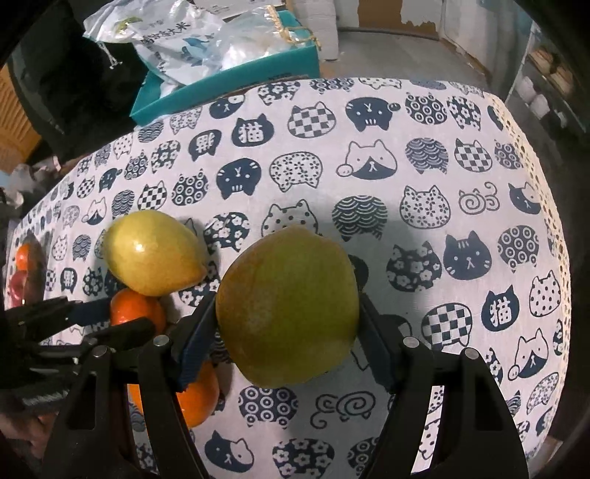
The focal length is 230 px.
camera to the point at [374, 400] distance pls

Estimated at 11.2 cm.

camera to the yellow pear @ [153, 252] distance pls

Estimated at 12.2 cm.

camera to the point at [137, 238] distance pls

Estimated at 12.0 cm.

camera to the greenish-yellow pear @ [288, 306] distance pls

Estimated at 8.3 cm.

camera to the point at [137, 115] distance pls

Estimated at 30.6 cm.

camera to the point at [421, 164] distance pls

Estimated at 15.4 cm.

